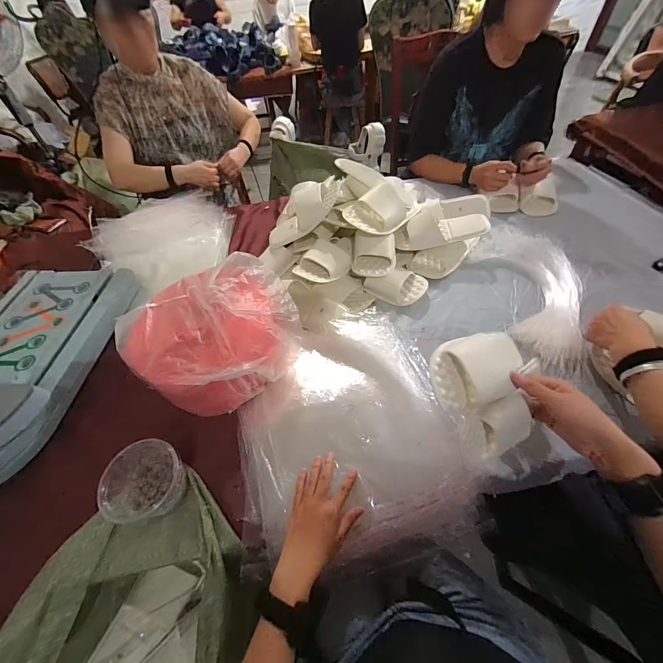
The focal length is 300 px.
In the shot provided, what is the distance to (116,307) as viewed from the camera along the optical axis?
0.724 meters

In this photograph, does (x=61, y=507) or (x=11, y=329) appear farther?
(x=11, y=329)

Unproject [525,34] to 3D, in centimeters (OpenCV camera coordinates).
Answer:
(50.6, -77.3, 77.7)

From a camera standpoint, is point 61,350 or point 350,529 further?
point 61,350

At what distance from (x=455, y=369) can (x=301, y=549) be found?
12.68 inches

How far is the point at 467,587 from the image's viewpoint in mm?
441

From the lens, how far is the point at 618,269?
686mm

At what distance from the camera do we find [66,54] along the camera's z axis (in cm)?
176.7

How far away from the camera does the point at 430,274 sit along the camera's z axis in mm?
746

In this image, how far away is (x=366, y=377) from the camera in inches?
22.67

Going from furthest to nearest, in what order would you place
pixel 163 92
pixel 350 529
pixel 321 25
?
pixel 321 25, pixel 163 92, pixel 350 529

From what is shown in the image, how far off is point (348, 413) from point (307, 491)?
14.3 centimetres

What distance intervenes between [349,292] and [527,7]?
82.6cm

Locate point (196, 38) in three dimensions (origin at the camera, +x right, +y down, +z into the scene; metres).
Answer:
(-0.903, -1.963, 2.001)

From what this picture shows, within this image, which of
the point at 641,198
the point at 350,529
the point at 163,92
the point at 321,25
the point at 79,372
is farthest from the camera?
the point at 321,25

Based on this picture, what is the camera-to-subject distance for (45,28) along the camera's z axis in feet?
5.547

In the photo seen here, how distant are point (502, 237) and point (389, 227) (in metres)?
0.333

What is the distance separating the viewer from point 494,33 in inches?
32.13

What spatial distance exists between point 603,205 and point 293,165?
1.099 metres

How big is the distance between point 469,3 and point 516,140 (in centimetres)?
162.8

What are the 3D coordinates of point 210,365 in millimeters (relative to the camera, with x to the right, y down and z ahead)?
(-197, 55, 486)

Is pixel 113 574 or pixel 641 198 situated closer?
pixel 113 574

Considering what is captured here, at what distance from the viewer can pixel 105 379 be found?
0.590 metres
